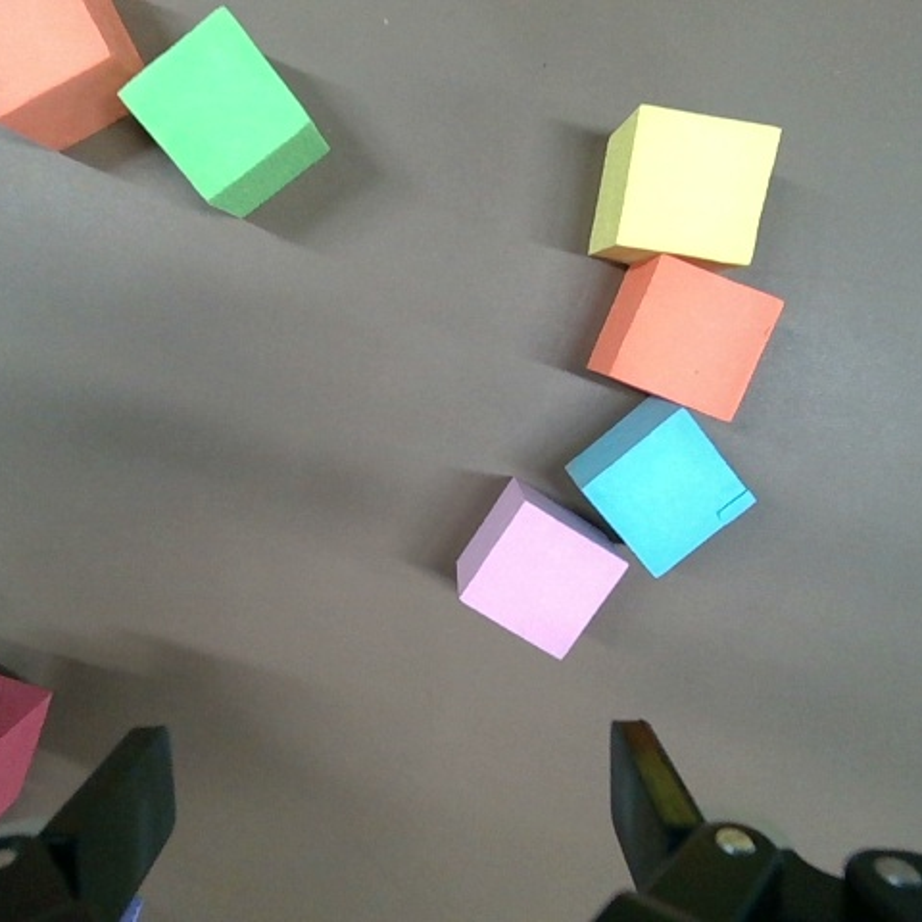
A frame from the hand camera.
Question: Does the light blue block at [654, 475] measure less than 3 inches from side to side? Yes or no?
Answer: yes

